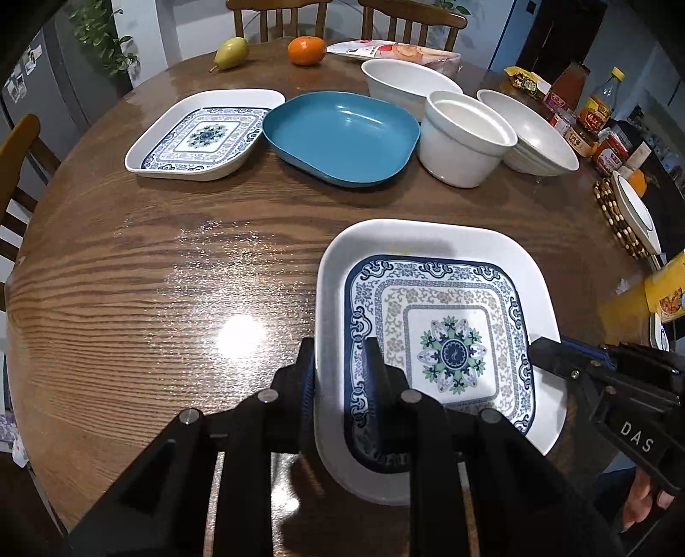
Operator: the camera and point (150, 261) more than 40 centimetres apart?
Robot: Nope.
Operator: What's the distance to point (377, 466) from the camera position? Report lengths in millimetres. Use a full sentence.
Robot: The distance from the camera to point (377, 466) is 103 millimetres.
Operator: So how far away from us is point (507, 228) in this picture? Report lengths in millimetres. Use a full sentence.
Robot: In camera coordinates, point (507, 228) has a depth of 197 millimetres.
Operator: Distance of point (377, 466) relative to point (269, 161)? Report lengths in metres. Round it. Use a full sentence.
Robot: Measured in 3D, the distance from point (269, 161) to point (377, 466) is 0.23 metres.
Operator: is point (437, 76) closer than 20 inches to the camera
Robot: Yep.
